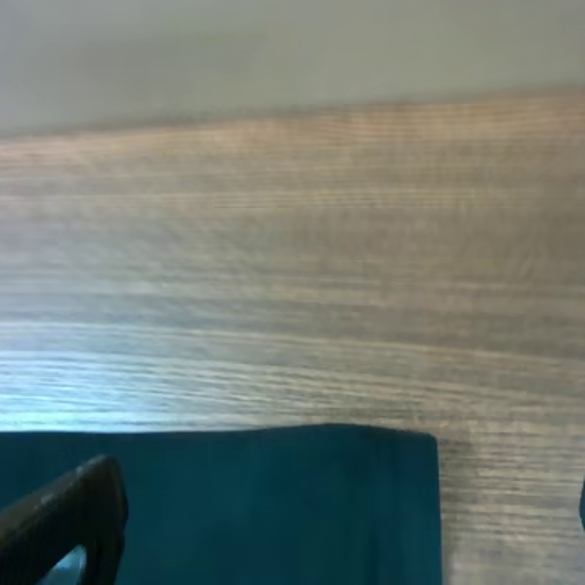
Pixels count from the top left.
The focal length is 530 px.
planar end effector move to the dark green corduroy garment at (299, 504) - 0.023 m to the left, then 0.072 m down.
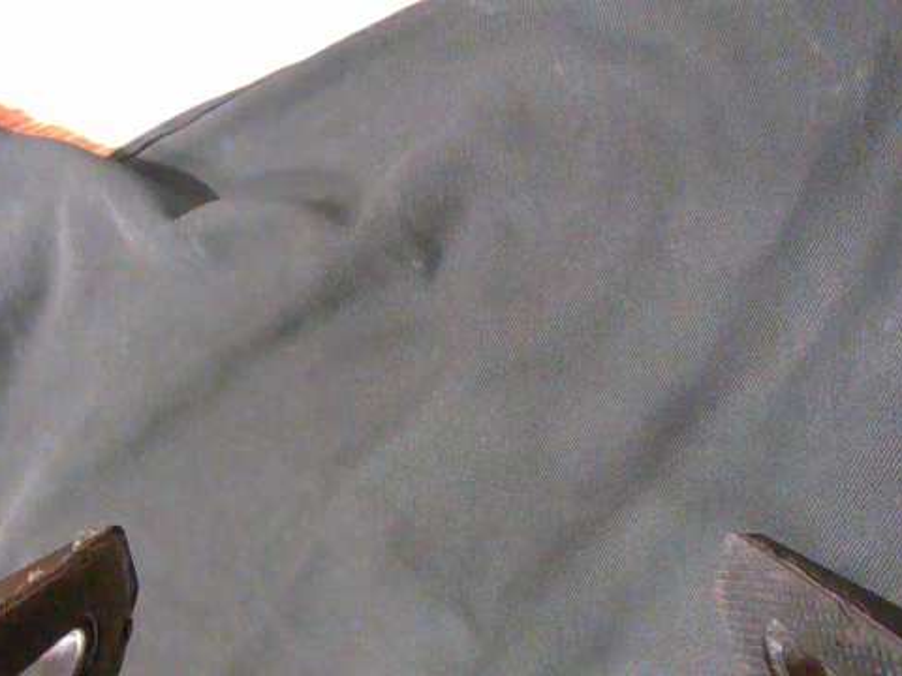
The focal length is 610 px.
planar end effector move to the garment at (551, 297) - 0.033 m to the right, then 0.007 m up.
